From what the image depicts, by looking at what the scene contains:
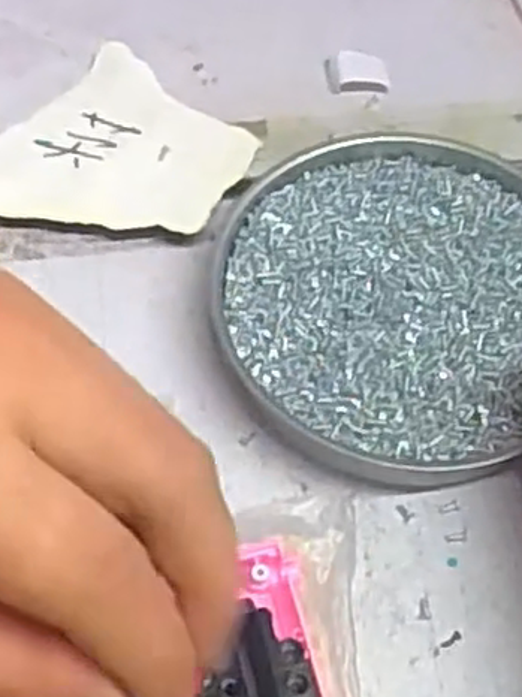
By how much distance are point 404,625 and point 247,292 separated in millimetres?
124

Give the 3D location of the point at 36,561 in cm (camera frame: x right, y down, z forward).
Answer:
(-3.7, 3.6, 16.2)

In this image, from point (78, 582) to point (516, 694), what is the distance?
0.172m

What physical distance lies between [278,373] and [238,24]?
6.94 inches

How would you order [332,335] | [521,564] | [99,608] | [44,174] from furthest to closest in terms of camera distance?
[44,174], [332,335], [521,564], [99,608]

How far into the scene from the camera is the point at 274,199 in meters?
0.353

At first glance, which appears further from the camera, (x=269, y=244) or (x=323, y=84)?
(x=323, y=84)

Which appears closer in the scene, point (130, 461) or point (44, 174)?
point (130, 461)

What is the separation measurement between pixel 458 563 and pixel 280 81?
0.214 meters

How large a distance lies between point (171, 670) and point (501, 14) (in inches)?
13.87

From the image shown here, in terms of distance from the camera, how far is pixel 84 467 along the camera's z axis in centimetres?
17.6

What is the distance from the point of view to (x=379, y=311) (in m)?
0.342

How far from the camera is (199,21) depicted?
0.421 meters

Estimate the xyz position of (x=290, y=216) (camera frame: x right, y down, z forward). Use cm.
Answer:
(1.1, -4.8, 35.3)

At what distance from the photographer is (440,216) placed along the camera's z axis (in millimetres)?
359

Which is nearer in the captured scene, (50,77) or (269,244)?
(269,244)

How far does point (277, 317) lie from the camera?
337 mm

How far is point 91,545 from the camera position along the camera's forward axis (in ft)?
0.550

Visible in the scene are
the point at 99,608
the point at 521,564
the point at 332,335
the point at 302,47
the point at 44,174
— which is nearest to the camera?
the point at 99,608

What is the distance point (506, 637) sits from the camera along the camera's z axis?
0.292 m

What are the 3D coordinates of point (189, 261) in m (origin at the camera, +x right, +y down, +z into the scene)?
(-0.027, -0.033, 0.364)

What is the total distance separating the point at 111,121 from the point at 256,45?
0.246 feet

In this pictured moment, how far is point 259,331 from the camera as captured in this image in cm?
33.4
